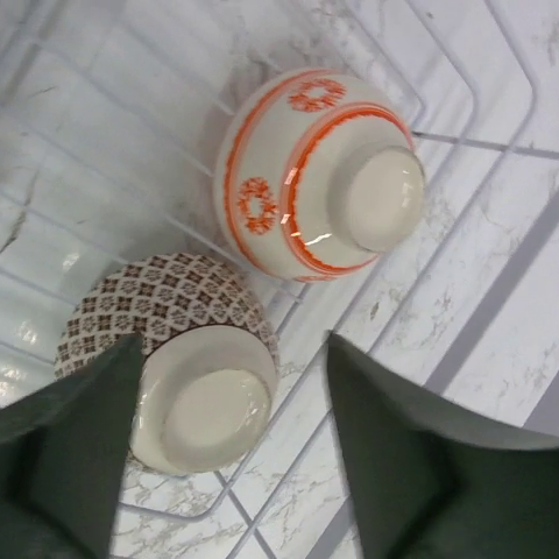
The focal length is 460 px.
How wide is the orange floral bowl located at (x=318, y=177), so I know how far to open the claw?
A) 97mm
B) 69mm
=> A) 97mm
Tell me how far into the scene the orange floral bowl located at (x=318, y=177) sits, measured from the camera.
A) 91mm
B) 192mm
=> B) 192mm
